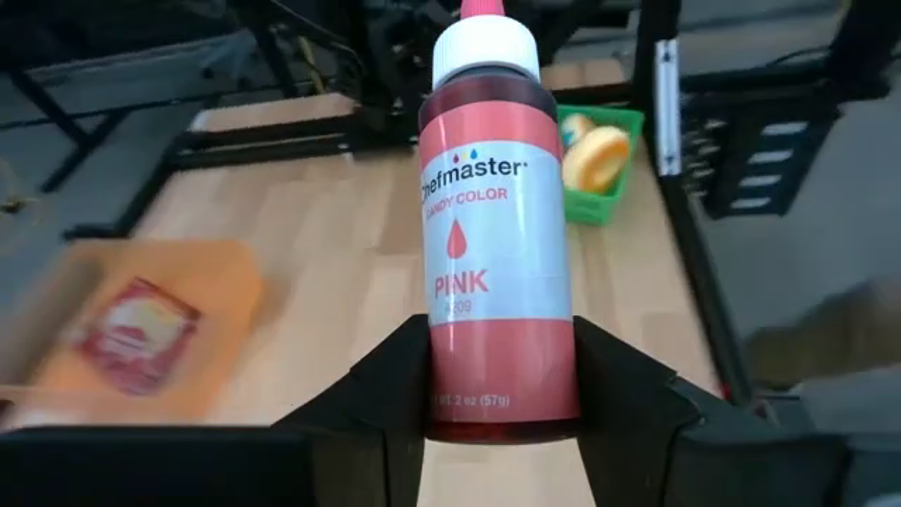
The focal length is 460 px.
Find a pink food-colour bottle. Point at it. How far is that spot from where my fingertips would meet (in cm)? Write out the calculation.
Where the fingertips would meet: pixel (497, 337), depth ≈ 11.0 cm
Pink food-colour bottle: pixel (492, 241), depth ≈ 8.9 cm
Forward = object depth − fingertip depth = 8.9 − 11.0 = -2.1 cm
Right of the fingertips ≈ -0.3 cm
Down from the fingertips ≈ -2.2 cm
Distance = √(forward² + right² + down²) = √((-2.1)² + (-0.3)² + (-2.2)²) = 3.1 cm
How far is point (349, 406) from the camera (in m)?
0.064
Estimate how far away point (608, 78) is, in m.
0.691
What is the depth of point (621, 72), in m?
0.698
